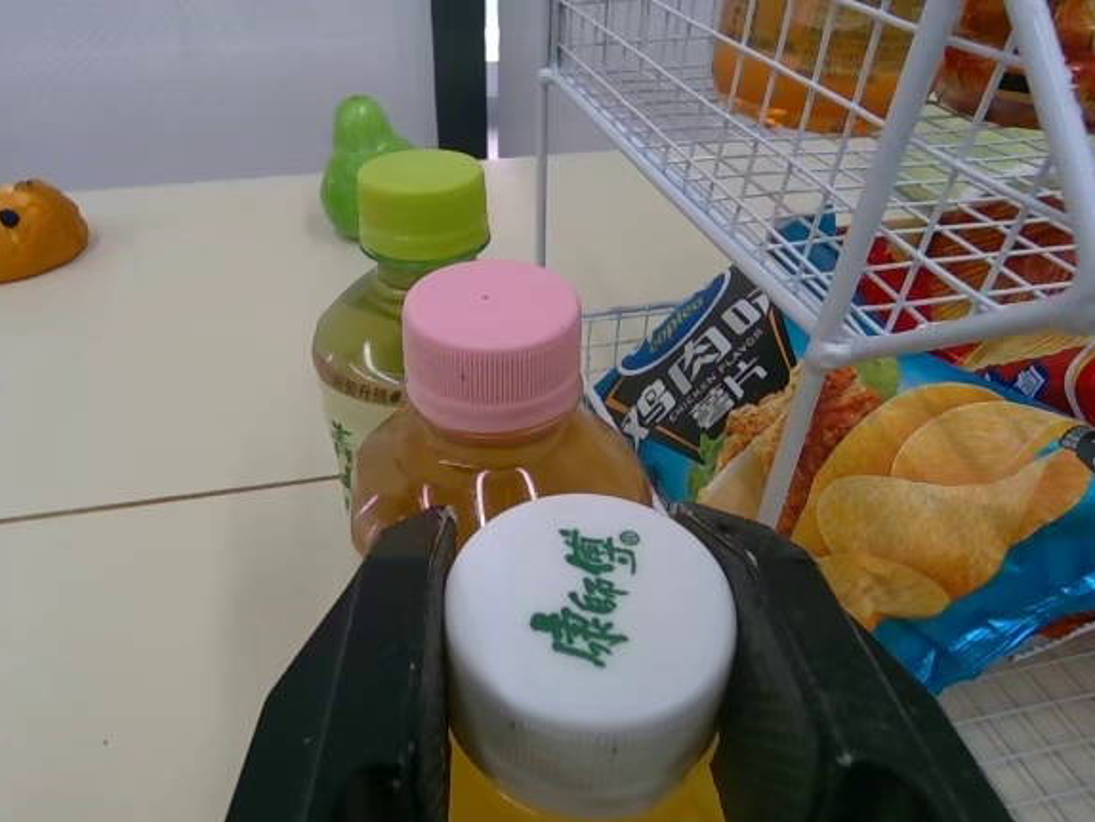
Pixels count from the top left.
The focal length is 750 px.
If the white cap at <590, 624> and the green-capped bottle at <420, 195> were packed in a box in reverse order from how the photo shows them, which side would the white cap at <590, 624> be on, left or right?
Left.
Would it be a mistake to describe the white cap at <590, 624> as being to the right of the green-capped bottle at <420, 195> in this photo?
No.
